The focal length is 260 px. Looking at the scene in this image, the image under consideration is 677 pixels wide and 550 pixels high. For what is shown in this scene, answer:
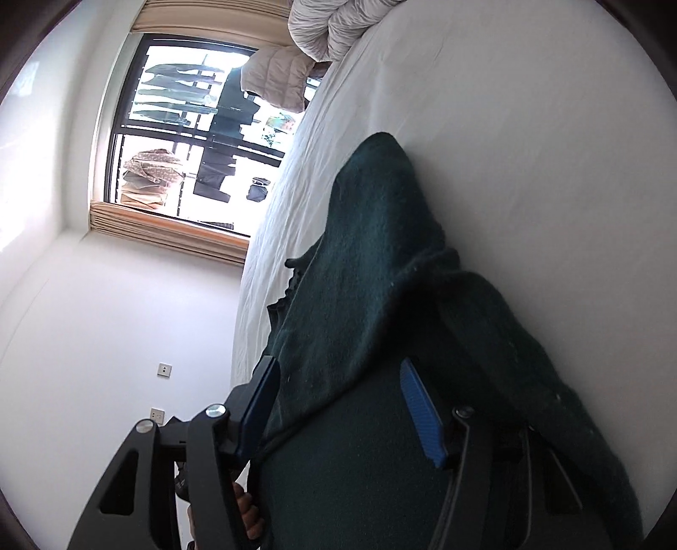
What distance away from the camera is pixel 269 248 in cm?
71.0

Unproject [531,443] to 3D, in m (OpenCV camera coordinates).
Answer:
(0.061, 0.048, 0.055)

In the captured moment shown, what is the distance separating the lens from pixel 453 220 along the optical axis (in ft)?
0.431

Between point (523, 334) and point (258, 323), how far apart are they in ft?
1.852

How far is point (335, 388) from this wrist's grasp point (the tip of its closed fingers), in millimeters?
49

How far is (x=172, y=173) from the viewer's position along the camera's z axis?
2357mm

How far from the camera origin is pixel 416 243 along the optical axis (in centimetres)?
12.2

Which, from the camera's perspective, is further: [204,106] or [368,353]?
[204,106]

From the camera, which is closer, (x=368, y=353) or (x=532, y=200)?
(x=532, y=200)

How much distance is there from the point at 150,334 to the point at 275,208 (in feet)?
4.695

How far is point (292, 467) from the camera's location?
205 millimetres

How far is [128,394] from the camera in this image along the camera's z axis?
3.606ft

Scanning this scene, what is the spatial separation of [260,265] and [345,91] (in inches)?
23.02

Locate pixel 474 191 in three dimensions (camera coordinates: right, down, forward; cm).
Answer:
(7.4, -5.6, 12.1)

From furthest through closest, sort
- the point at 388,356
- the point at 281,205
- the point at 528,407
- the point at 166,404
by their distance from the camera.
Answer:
the point at 166,404 > the point at 281,205 > the point at 388,356 > the point at 528,407

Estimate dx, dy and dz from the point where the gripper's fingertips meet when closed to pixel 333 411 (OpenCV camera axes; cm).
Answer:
(-0.5, 4.9, 4.4)

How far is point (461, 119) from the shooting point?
0.137 metres

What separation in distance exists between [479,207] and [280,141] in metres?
3.821

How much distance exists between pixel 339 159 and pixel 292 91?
70.87 inches

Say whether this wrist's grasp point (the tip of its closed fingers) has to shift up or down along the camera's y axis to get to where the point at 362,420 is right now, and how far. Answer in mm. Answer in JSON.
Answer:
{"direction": "down", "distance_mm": 41}

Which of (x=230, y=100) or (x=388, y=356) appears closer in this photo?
(x=388, y=356)

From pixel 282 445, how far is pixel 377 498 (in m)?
0.166

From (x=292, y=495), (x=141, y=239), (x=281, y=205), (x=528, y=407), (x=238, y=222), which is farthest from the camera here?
(x=238, y=222)

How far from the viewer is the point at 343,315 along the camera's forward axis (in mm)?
179

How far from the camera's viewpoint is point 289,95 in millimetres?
1537

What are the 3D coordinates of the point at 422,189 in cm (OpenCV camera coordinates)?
(5.7, -7.1, 16.3)

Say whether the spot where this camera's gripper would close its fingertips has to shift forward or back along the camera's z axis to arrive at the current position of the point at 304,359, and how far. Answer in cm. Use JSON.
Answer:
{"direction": "forward", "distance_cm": 9.4}
